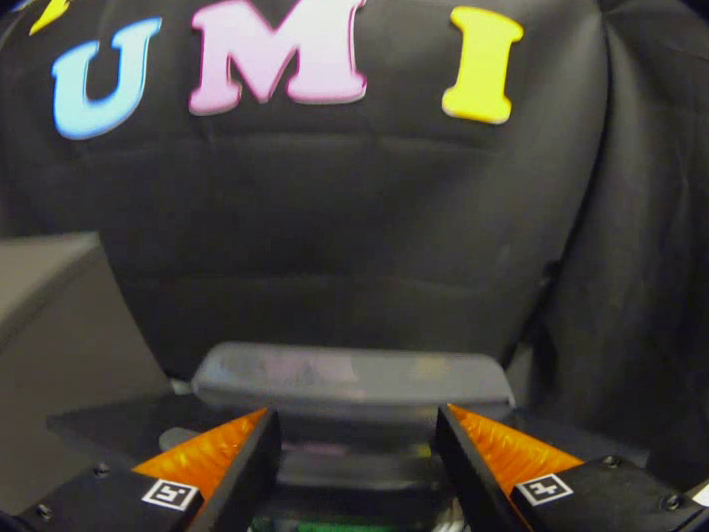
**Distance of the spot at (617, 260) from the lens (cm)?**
About 62.3 cm.

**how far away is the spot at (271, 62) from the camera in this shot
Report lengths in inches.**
The camera is 19.7 in from the spot at (271, 62).

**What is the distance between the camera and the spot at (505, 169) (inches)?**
It's about 26.2 in away.

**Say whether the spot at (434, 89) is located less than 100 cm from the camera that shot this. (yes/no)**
Yes.

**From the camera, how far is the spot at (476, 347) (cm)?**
It's roughly 97.6 cm from the lens.

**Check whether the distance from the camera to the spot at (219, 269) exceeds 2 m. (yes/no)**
No.

